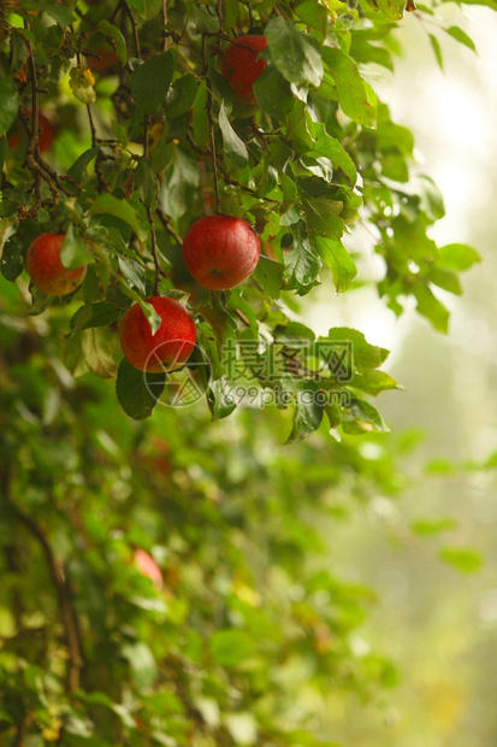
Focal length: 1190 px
From the look of it, the point at [231, 96] is 113.5 cm from the camera.
From the look of it, the red apple at [220, 251] is 109.5 cm from the camera.
From the look of it, the point at [315, 133] is 110.5 cm from the camera.
From the look of it, the green leaf at [351, 87] is 110.5 cm from the camera.
